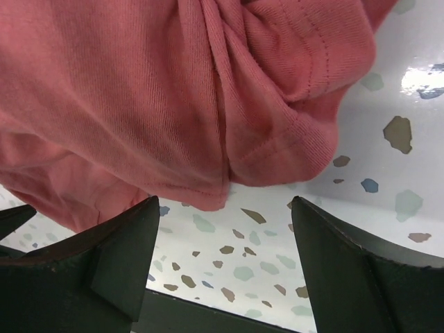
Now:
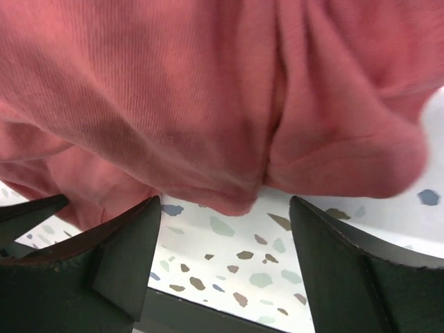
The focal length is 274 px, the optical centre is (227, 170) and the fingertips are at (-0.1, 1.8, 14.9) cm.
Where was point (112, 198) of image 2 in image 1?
[105, 201]
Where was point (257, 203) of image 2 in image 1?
[229, 199]
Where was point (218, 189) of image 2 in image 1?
[192, 187]
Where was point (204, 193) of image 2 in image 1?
[181, 190]
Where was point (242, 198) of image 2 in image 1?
[213, 193]
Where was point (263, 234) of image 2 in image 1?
[240, 228]
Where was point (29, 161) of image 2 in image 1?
[32, 170]
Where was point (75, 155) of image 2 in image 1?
[71, 163]
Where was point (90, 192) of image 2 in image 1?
[85, 196]
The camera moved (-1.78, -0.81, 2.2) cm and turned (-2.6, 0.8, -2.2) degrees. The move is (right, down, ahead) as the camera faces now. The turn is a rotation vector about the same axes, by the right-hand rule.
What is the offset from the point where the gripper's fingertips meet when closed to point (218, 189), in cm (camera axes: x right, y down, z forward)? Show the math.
Same point in image 1: (192, 187)
Lens distortion: small
Corrected for the turn = (192, 187) rotated by (2.6, -0.8, 2.2) degrees = (188, 173)
Shift in x = 188 − 218 = -30 px
Pixels from centre = 188 − 227 = -39 px
Depth = (focal length × move right − pixels from centre × move ahead) ÷ shift = (274 × (-1.78) − (-39) × 2.2) ÷ (-30) = (-487.72 − (-85.8)) ÷ (-30) = -401.92 ÷ (-30) = 13.4 cm
Right of the camera = (x − centre x) × depth ÷ focal length = (218 − 227) × 13.4 ÷ 274 = -0.4 cm
Down from the camera = (y − centre y) × depth ÷ focal length = (189 − 170) × 13.4 ÷ 274 = 0.9 cm
From the fingertips = (right, down, depth) − fingertips = (-0.4, 0.9, 13.4) − (-0.1, 1.8, 14.9) = (-0.3, -0.9, -1.5) cm
If I closed now, would that point be between the fingertips? maybe
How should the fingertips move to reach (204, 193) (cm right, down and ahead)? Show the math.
Same point in image 1: (181, 190)
Lens distortion: small
Corrected for the turn = (181, 190) rotated by (2.6, -0.8, 2.2) degrees = (177, 176)
Shift in x = 177 − 204 = -27 px
Pixels from centre = 177 − 227 = -50 px
Depth = (focal length × move right − pixels from centre × move ahead) ÷ shift = (274 × (-1.78) − (-50) × 2.2) ÷ (-27) = (-487.72 − (-110)) ÷ (-27) = -377.72 ÷ (-27) = 14.0 cm
Right of the camera = (x − centre x) × depth ÷ focal length = (204 − 227) × 14.0 ÷ 274 = -1.2 cm
Down from the camera = (y − centre y) × depth ÷ focal length = (193 − 170) × 14.0 ÷ 274 = 1.2 cm
From the fingertips = (right, down, depth) − fingertips = (-1.2, 1.2, 14.0) − (-0.1, 1.8, 14.9) = (-1.1, -0.6, -0.9) cm
If I closed now, would that point be between the fingertips? maybe
